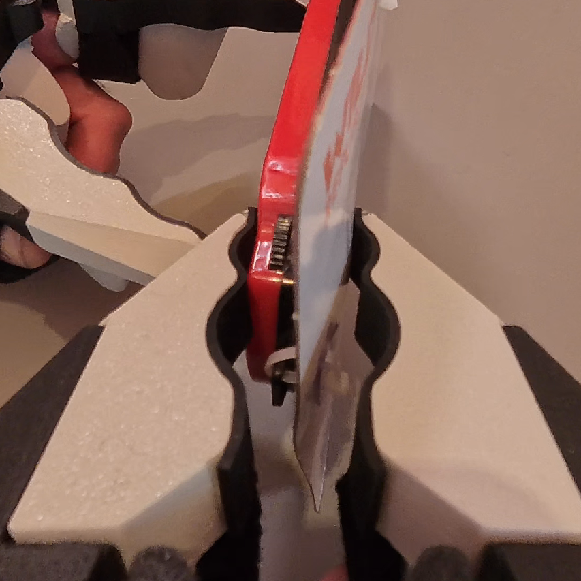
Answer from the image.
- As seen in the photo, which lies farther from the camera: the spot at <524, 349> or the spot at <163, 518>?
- The spot at <524, 349> is the more distant one.
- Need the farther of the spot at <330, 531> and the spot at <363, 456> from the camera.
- I'd go with the spot at <330, 531>.
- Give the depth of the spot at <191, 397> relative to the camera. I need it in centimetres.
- Maybe 8.1 cm.
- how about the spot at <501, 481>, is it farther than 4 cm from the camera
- Yes
